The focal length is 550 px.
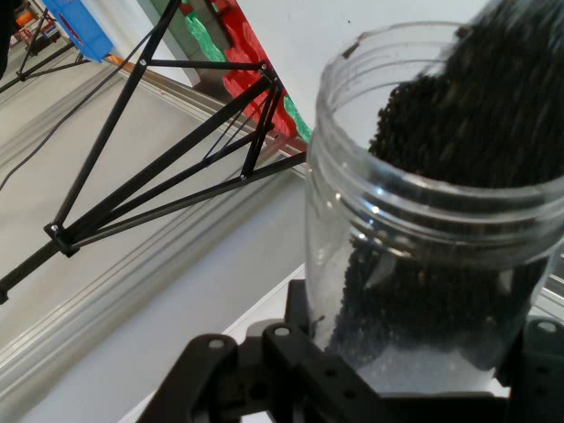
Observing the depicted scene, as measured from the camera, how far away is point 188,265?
1.140 meters

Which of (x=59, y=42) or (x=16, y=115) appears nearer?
(x=16, y=115)

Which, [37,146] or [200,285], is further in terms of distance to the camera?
[37,146]

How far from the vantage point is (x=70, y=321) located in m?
1.090

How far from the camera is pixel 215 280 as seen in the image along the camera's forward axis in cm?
106.4

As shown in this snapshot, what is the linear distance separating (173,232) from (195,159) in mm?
342

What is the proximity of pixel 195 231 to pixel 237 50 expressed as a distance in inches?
14.72

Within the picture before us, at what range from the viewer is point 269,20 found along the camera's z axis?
69.5cm

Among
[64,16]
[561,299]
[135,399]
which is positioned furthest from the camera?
[64,16]

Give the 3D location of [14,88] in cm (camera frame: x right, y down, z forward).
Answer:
(-153.6, -70.9, 321.3)

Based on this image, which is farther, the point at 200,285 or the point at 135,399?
the point at 200,285

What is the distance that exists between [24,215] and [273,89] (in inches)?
47.50

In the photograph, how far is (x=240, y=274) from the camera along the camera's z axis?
104.0 cm

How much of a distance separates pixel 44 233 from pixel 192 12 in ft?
2.788

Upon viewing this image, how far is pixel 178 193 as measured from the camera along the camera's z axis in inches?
51.86

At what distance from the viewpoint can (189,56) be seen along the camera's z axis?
1.313 meters

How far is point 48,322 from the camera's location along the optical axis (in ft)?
3.556

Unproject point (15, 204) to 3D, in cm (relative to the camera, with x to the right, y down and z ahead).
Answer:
(-91.5, -2.4, 192.1)

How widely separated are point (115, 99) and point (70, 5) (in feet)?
1.386

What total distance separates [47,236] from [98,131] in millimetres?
603

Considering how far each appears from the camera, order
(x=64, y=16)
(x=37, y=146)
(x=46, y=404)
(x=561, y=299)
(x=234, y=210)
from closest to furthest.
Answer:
(x=561, y=299) < (x=46, y=404) < (x=234, y=210) < (x=64, y=16) < (x=37, y=146)

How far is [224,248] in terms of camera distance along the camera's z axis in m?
1.129

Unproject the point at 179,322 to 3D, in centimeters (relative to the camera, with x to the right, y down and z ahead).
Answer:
(-18.7, 20.5, 102.1)
